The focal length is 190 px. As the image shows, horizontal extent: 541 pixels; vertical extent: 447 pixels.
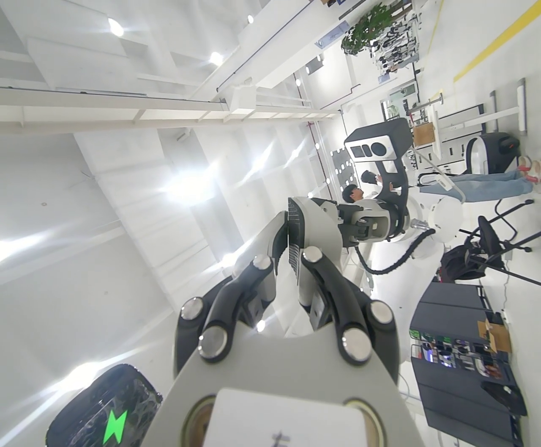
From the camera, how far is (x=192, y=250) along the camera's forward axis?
174.71 inches

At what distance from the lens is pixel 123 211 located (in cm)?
375.7

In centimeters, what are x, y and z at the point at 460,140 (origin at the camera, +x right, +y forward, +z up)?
(238.5, 259.3, 94.3)

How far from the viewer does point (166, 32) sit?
387.3cm

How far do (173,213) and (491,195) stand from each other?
5.185 metres

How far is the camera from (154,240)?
399.9 centimetres

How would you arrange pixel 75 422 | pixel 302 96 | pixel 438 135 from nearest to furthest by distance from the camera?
pixel 75 422 < pixel 438 135 < pixel 302 96

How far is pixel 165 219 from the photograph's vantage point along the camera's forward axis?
163.46 inches

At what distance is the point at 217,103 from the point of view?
15.778 feet

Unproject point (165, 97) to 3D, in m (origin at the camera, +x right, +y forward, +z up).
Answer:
(-2.617, 4.073, 2.414)

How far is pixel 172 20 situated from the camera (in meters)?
3.940

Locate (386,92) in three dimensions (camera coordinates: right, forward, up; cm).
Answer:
(331.1, 625.9, 386.9)

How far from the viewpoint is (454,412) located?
3542 mm

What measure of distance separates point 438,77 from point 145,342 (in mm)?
8123

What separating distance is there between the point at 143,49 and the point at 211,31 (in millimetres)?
1730

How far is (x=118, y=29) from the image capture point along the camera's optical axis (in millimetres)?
3282

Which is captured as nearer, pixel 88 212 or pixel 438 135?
pixel 438 135

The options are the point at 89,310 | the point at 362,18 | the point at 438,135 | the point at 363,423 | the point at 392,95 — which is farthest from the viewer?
the point at 392,95

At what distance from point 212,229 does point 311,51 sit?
4795mm

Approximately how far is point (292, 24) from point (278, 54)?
58.5 centimetres

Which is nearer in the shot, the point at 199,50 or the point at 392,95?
the point at 199,50

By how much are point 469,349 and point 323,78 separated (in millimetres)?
8282

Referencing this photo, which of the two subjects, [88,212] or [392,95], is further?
[392,95]
